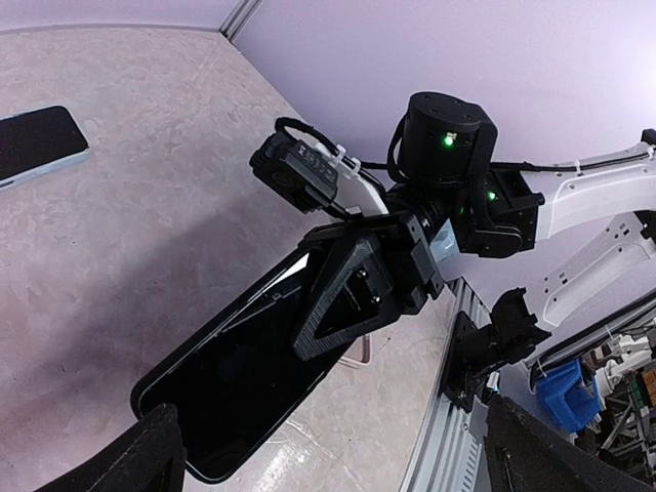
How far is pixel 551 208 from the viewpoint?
26.7 cm

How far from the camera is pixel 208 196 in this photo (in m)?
0.375

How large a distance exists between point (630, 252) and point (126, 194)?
1.868 ft

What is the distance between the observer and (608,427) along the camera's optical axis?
2480 mm

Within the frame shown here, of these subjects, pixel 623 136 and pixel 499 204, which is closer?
pixel 499 204

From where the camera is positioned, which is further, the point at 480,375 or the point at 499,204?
the point at 480,375

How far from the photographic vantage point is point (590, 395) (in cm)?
62.7

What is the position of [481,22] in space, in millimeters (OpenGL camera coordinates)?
(264, 389, -506)

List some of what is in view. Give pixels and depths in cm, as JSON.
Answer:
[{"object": "case", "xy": [236, 379], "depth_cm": 17.9}]

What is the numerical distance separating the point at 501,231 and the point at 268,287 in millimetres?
194

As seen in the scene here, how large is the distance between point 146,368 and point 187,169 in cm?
22.5

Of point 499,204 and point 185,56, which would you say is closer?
point 499,204

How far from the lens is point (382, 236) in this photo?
0.228 m

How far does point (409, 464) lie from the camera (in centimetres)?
34.4

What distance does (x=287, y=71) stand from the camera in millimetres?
693

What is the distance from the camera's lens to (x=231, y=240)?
14.27 inches

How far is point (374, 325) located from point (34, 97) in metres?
0.398

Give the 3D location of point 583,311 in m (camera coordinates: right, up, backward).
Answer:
(0.537, -0.136, -0.626)
